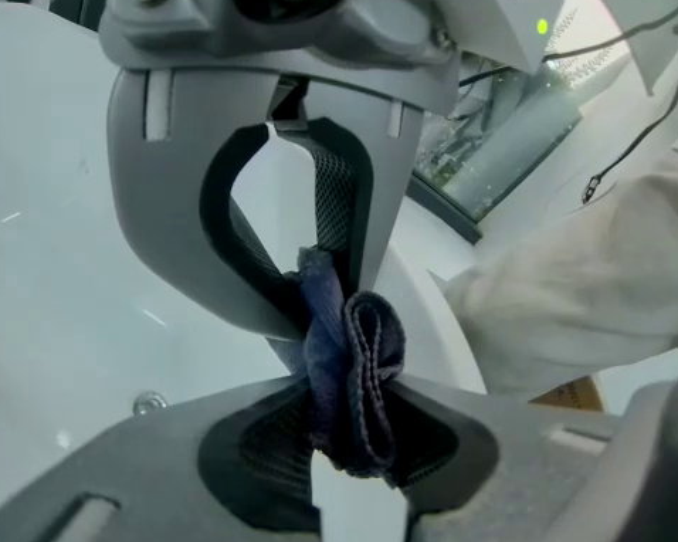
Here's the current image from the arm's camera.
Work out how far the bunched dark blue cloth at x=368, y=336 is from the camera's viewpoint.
9.0 centimeters
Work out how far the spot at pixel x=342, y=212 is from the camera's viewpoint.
10.7 centimeters
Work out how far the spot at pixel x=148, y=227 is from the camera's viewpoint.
6.8 centimeters
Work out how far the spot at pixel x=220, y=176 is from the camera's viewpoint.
7.4 centimeters
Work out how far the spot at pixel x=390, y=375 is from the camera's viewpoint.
8.2 centimeters
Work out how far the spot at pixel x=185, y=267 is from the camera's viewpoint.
7.6 centimeters
